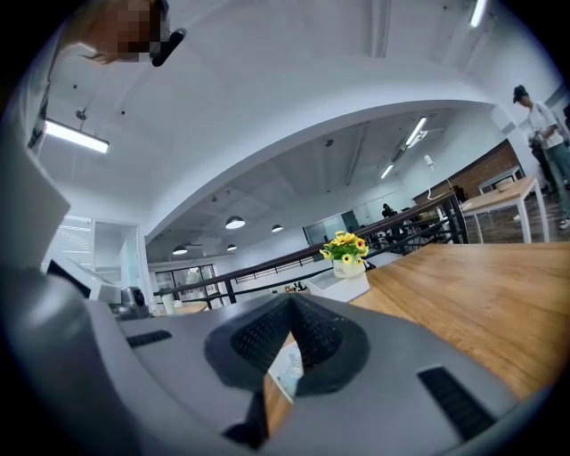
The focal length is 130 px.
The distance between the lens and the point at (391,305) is 32 centimeters.
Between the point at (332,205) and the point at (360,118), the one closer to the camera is the point at (360,118).
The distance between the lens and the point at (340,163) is 460 centimeters.
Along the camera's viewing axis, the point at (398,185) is 521 centimeters out.
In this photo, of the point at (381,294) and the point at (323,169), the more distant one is the point at (323,169).
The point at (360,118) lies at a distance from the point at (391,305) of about 181 centimeters.
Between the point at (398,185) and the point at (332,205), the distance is 341 centimeters.
